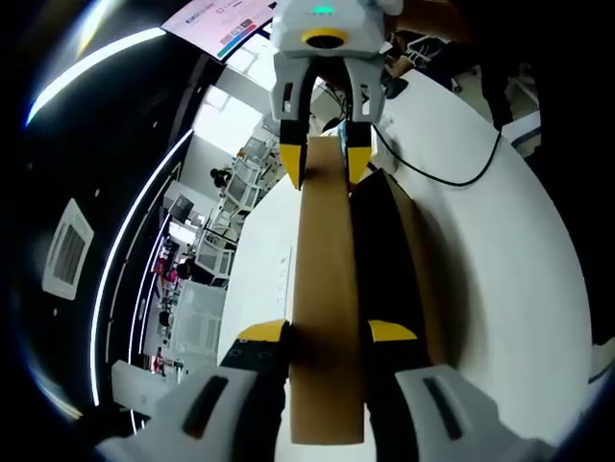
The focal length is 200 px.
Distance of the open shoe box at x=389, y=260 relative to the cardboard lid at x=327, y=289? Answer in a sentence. A string stretched from the cardboard lid at x=327, y=289 to the open shoe box at x=389, y=260 would measure 0.075 meters.
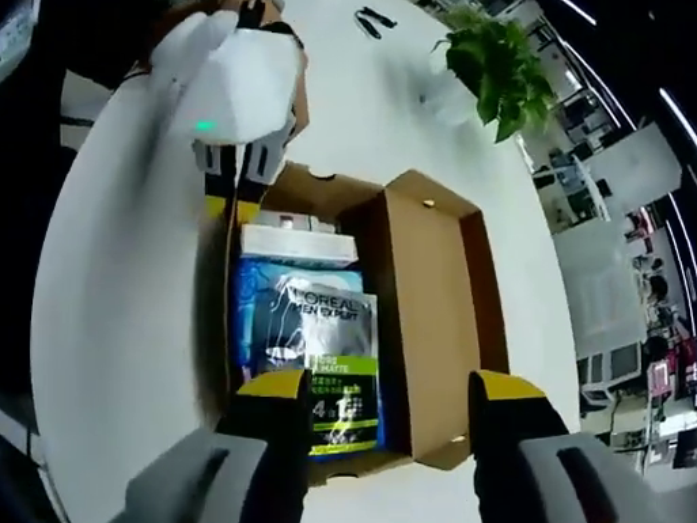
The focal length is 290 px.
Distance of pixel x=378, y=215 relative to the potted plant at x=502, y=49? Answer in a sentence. A string stretched from the potted plant at x=502, y=49 to pixel x=378, y=215 would measure 0.472 meters.
